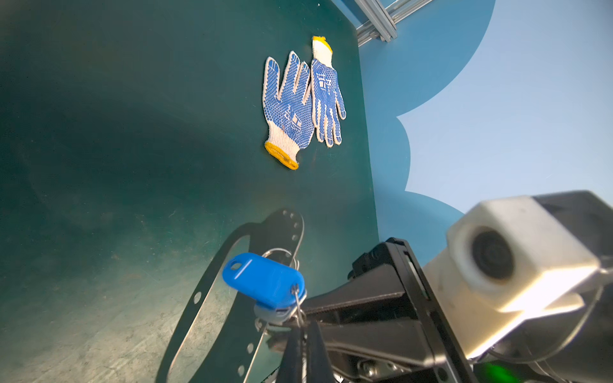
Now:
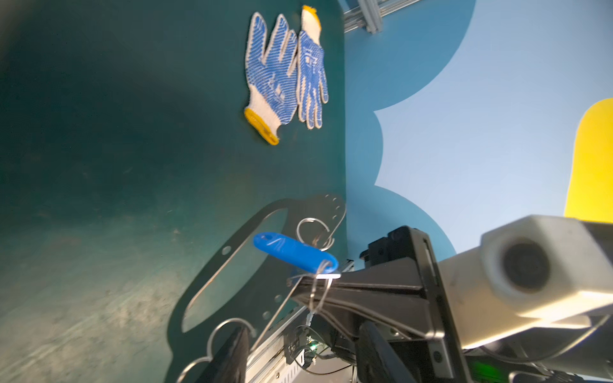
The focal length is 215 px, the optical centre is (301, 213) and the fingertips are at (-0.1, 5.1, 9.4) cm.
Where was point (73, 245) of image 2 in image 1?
[137, 278]
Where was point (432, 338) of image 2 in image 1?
[433, 364]
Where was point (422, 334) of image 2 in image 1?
[420, 363]
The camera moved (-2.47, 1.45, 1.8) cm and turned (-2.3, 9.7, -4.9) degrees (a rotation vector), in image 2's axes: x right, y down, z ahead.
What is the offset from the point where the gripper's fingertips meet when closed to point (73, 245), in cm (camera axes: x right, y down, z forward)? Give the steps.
In image 1: (137, 278)
Lens distortion: small, but non-square pixels can throw off triangulation
Depth ≈ 17.3 cm
Right of the camera ≈ -18.4 cm
Down from the camera ≈ 2.3 cm
Offset = (right, down, depth) - fingertips = (-18.4, 2.3, 17.3) - (-0.1, 5.1, 9.4) = (-18.3, -2.8, 7.9) cm
Between the fingers? no
